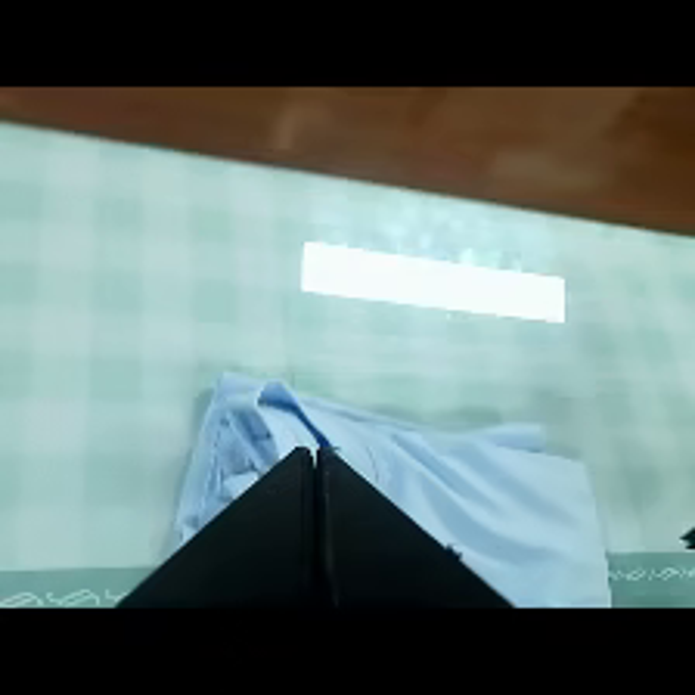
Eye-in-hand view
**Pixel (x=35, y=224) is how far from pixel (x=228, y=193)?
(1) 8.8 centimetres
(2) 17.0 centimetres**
(2) 17.0 centimetres

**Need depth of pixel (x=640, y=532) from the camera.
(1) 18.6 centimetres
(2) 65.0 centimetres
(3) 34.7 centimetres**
(2) 65.0 centimetres

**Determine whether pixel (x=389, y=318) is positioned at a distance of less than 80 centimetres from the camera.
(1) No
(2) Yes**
(2) Yes

